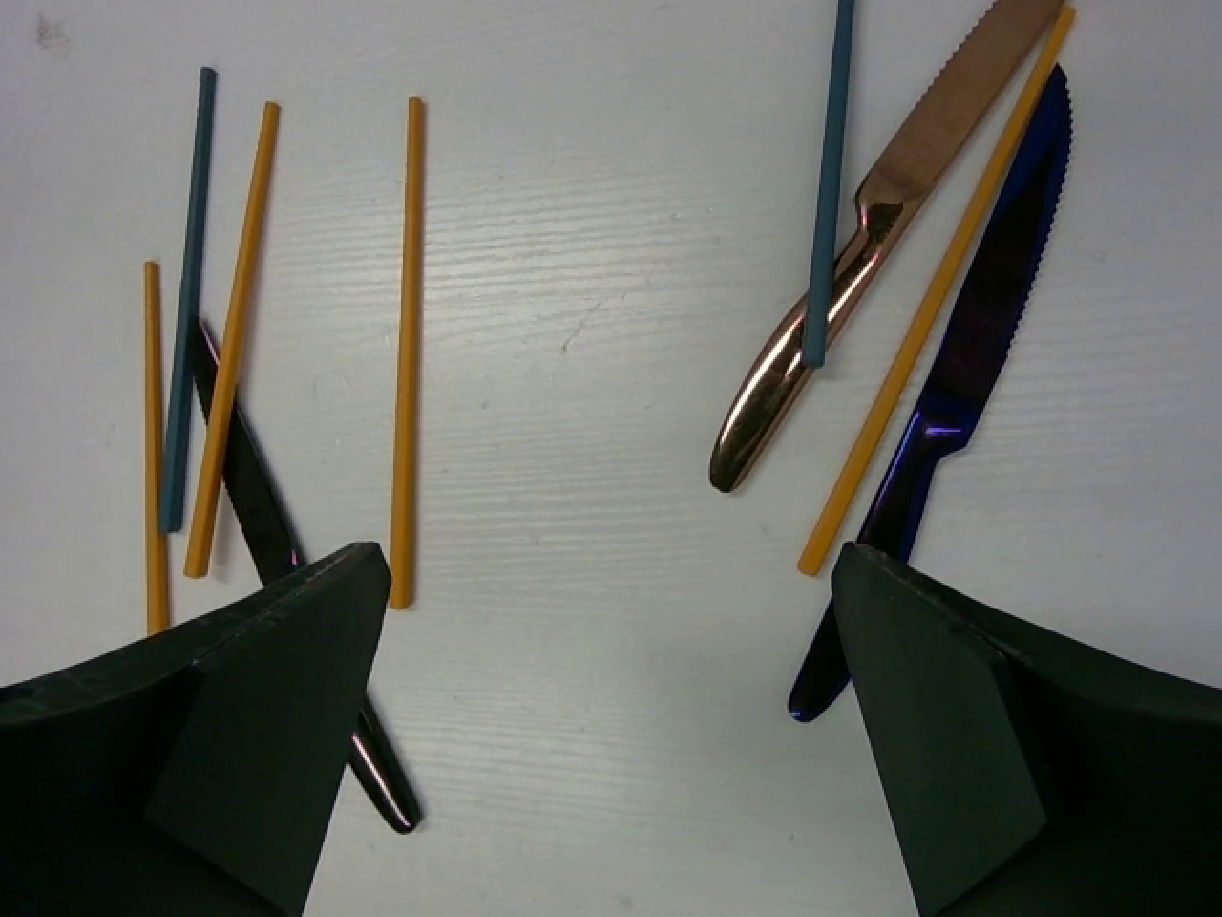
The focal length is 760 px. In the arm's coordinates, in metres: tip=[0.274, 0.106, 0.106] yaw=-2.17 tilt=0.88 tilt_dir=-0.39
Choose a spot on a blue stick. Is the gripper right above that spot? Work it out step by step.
Blue stick: pixel (201, 163)
Going straight down, the gripper lands at: (686, 516)
Error right in the image ≈ -0.193 m
Error up in the image ≈ 0.137 m
Image right, in the arm's axes = (cos(yaw), sin(yaw)) = (cos(-2.17), sin(-2.17)) = (-0.564, -0.826)
Image up, in the arm's axes = (-sin(yaw), cos(yaw)) = (0.826, -0.564)
Move = error right × image right + error up × image up = -0.193 × (-0.564, -0.826) + 0.137 × (0.826, -0.564) = (0.222, 0.082) m
Goal = tip + move = (0.274, 0.106) + (0.222, 0.082) = (0.496, 0.188) m
Length of the move = √(0.222² + 0.082²) = 0.237 m
Lined up (within 0.02 m)? 0.237 ≥ 0.02, so no
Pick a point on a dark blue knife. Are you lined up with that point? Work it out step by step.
Dark blue knife: pixel (1003, 268)
Going straight down, the gripper lands at: (686, 516)
Error right in the image ≈ 0.097 m
Error up in the image ≈ 0.076 m
Image right, in the arm's axes = (cos(yaw), sin(yaw)) = (cos(-2.17), sin(-2.17)) = (-0.564, -0.826)
Image up, in the arm's axes = (-sin(yaw), cos(yaw)) = (0.826, -0.564)
Move = error right × image right + error up × image up = 0.097 × (-0.564, -0.826) + 0.076 × (0.826, -0.564) = (0.008, -0.123) m
Goal = tip + move = (0.274, 0.106) + (0.008, -0.123) = (0.282, -0.017) m
Length of the move = √(0.008² + (-0.123)²) = 0.123 m
Lined up (within 0.02 m)? 0.123 ≥ 0.02, so no
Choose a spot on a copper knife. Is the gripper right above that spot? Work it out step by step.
Copper knife: pixel (974, 77)
Going straight down, the gripper lands at: (686, 516)
Error right in the image ≈ 0.089 m
Error up in the image ≈ 0.135 m
Image right, in the arm's axes = (cos(yaw), sin(yaw)) = (cos(-2.17), sin(-2.17)) = (-0.564, -0.826)
Image up, in the arm's axes = (-sin(yaw), cos(yaw)) = (0.826, -0.564)
Move = error right × image right + error up × image up = 0.089 × (-0.564, -0.826) + 0.135 × (0.826, -0.564) = (0.061, -0.150) m
Goal = tip + move = (0.274, 0.106) + (0.061, -0.150) = (0.335, -0.044) m
Length of the move = √(0.061² + (-0.150)²) = 0.162 m
Lined up (within 0.02 m)? 0.162 ≥ 0.02, so no
